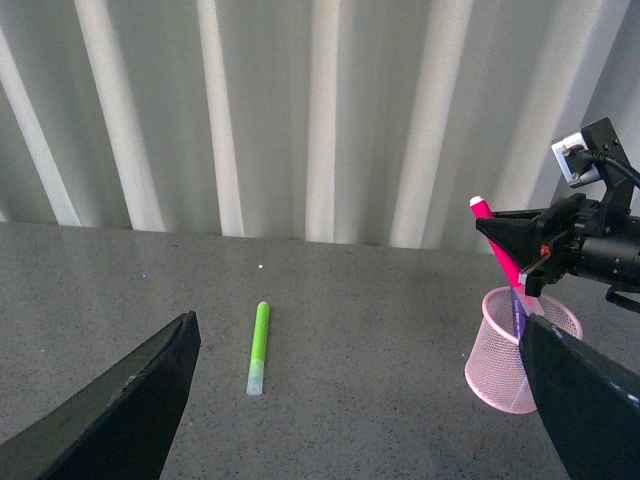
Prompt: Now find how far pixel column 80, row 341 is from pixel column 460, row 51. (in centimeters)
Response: 58.5cm

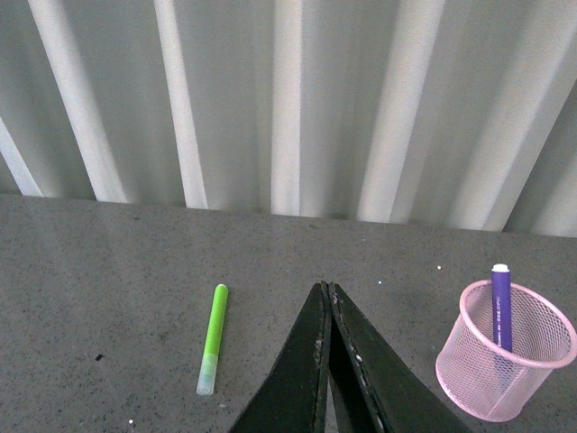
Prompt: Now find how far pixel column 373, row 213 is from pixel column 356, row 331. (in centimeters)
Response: 52.8cm

